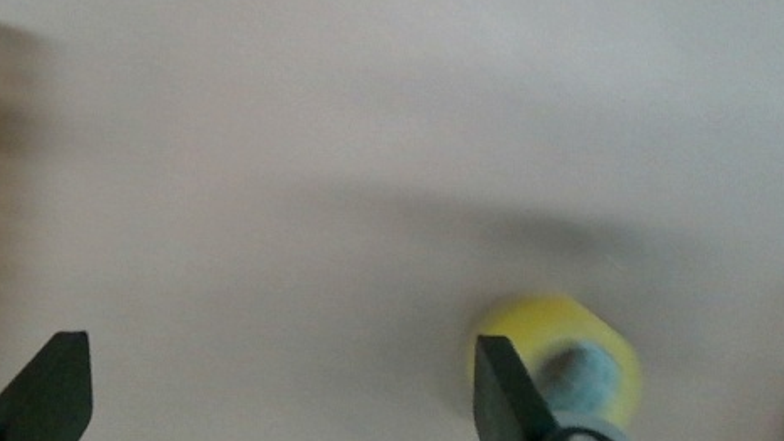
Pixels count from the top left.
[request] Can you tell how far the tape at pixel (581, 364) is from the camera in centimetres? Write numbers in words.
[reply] Forty-eight centimetres
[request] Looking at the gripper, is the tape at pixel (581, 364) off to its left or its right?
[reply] Right
